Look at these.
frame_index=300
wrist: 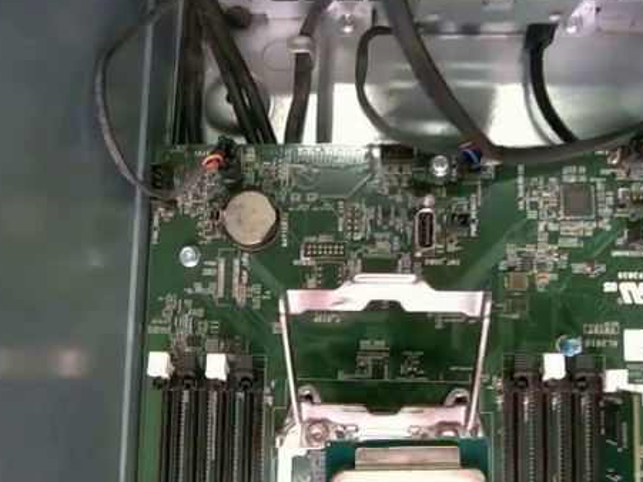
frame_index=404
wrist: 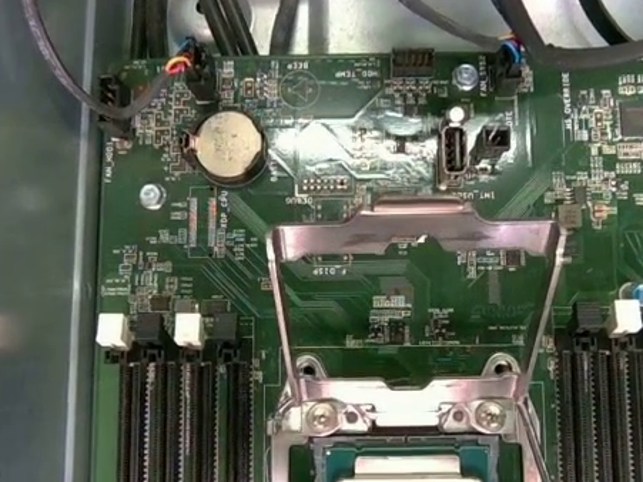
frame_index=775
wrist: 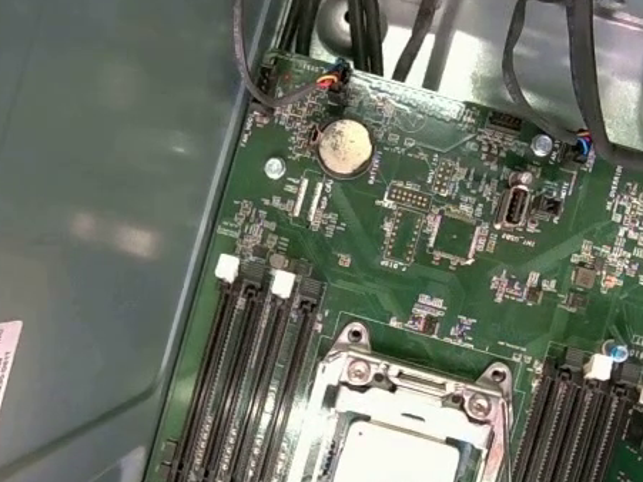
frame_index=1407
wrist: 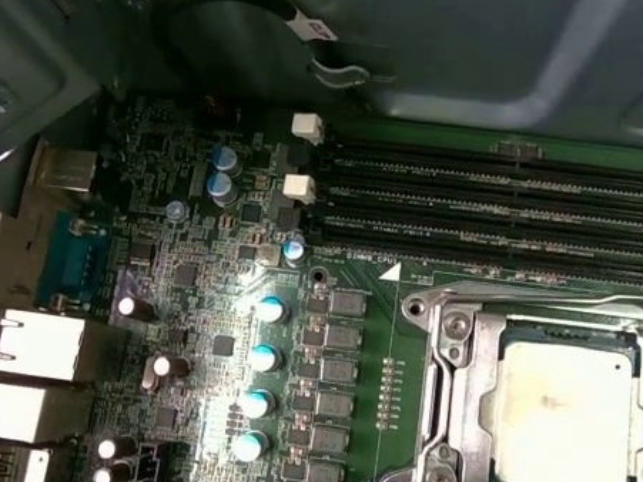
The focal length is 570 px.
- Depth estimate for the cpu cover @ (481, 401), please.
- 16.2 cm.
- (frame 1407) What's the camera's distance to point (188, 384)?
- 17.8 cm.
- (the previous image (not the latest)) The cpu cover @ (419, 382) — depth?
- 20.2 cm.
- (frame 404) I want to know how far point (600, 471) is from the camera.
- 14.7 cm.
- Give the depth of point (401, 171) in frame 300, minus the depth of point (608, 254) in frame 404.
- 5.6 cm.
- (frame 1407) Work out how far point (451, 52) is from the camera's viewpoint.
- 16.0 cm.
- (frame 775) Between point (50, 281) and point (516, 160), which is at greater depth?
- Point (516, 160).
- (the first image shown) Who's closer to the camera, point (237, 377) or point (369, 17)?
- Point (237, 377).
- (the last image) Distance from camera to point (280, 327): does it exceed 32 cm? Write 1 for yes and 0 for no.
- 0
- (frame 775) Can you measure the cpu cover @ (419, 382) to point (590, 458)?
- 7.0 cm.
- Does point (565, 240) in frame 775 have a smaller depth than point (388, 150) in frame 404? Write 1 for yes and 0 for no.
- 0
